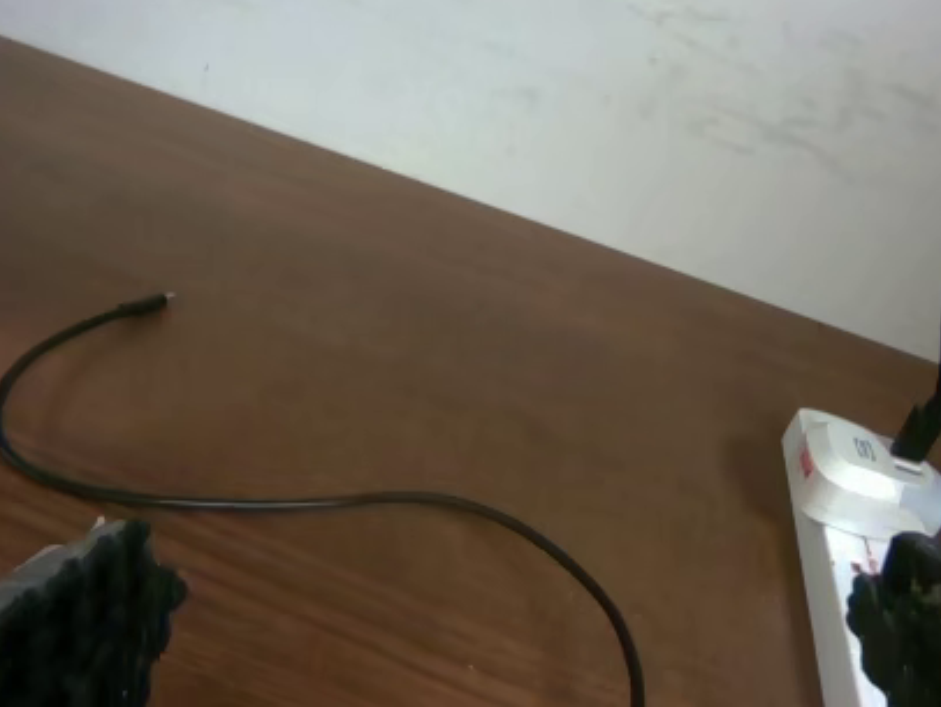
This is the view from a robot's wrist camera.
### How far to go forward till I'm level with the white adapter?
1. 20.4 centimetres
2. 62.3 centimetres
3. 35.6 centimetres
1

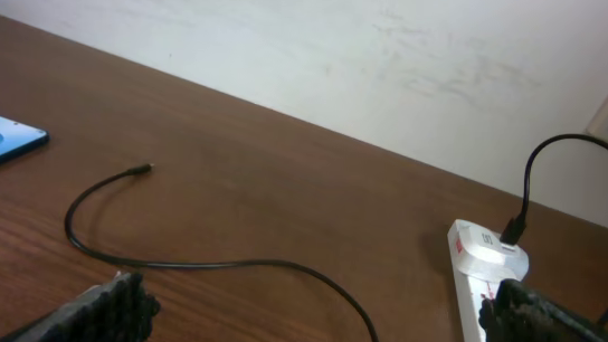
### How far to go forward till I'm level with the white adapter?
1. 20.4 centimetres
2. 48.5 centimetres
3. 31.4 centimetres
1

